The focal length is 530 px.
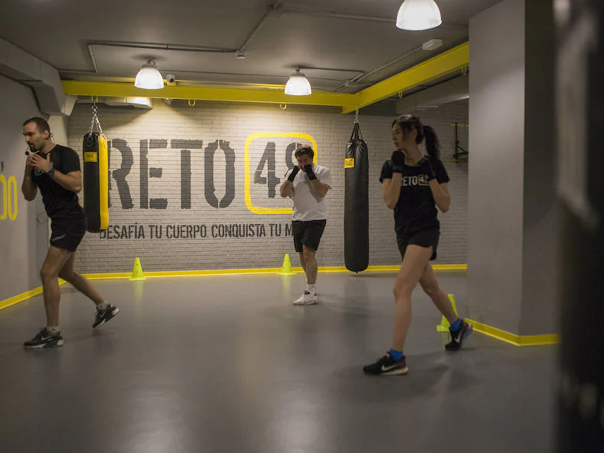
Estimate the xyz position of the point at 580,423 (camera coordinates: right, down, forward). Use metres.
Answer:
(0.23, 0.16, 0.43)

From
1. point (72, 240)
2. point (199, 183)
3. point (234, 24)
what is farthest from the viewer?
point (199, 183)

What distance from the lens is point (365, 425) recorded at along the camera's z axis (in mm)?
2651

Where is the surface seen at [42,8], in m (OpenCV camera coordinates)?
(-2.42, -2.03, 4.92)

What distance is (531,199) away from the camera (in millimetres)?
4326

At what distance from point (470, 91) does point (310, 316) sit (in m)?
2.72

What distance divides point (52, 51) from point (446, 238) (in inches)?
282

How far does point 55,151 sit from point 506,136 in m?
3.73

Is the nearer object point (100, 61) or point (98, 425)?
point (98, 425)

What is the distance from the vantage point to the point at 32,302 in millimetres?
6498

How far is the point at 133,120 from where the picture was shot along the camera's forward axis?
8787mm

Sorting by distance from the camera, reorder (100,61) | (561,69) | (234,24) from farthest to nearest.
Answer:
(100,61) > (234,24) > (561,69)

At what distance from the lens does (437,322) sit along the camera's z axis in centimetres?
522

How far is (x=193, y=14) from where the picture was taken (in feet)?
16.9

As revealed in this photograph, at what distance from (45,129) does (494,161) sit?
3801mm

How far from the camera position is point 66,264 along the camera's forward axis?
14.5 ft

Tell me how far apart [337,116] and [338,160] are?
0.81 m

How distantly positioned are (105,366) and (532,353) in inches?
125

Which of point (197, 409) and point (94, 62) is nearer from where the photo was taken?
point (197, 409)

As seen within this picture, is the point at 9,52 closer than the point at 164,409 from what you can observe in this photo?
No

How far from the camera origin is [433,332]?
4790 mm

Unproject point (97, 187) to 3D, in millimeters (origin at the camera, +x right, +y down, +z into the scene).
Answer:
(-2882, -549, 7435)

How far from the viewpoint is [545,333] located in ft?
14.4
